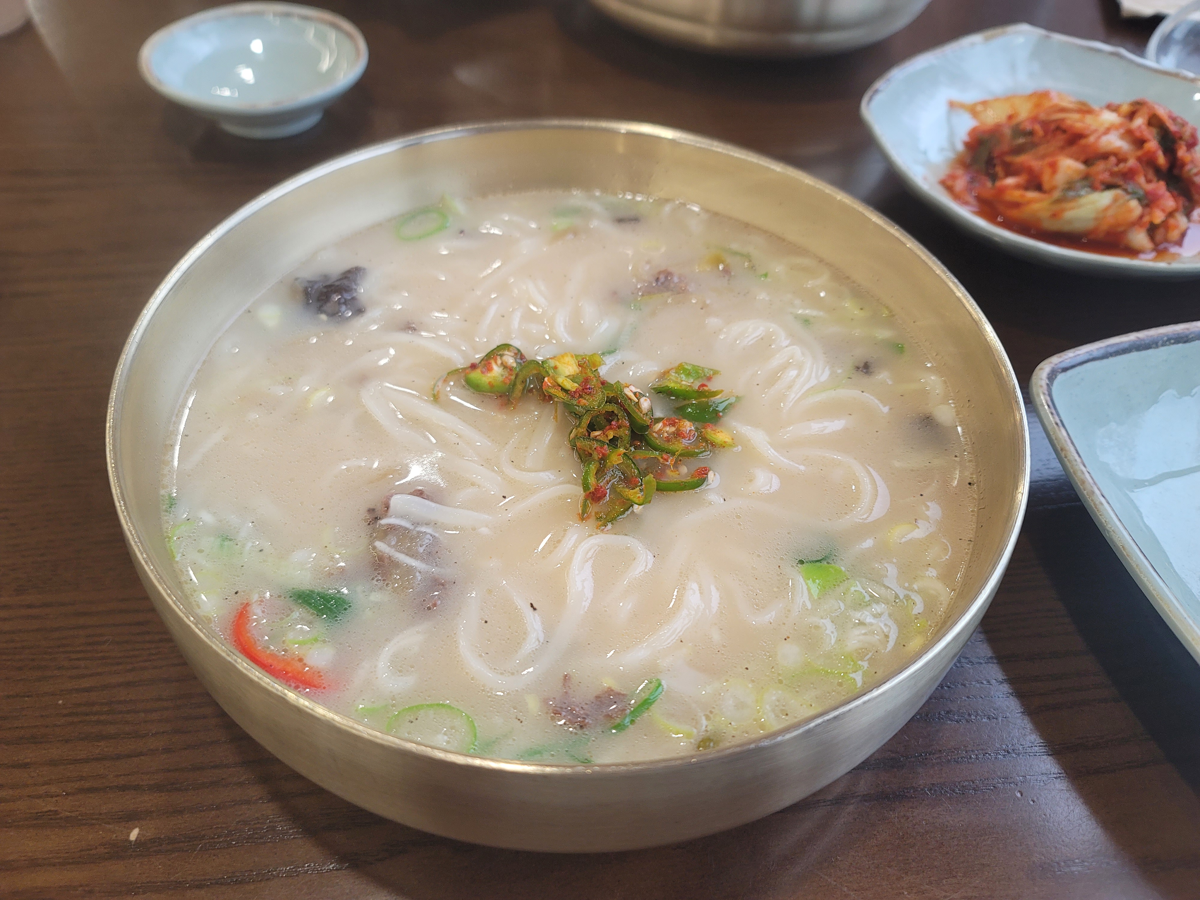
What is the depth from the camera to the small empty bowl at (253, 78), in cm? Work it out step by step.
Opposite edges: (138, 64), (367, 64)
Actual size across the view ≈ 10.2 cm
Size in pixels = 367 - 138 = 229 px
Focal length ≈ 870 px
Distance = focal length × actual size / size in pixels = 870 × 10.2 / 229 = 38.8 cm
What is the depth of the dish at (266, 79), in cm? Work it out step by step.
Opposite edges: (137, 62), (367, 62)
Actual size across the view ≈ 10.2 cm
Size in pixels = 367 - 137 = 230 px
Distance = focal length × actual size / size in pixels = 870 × 10.2 / 230 = 38.6 cm
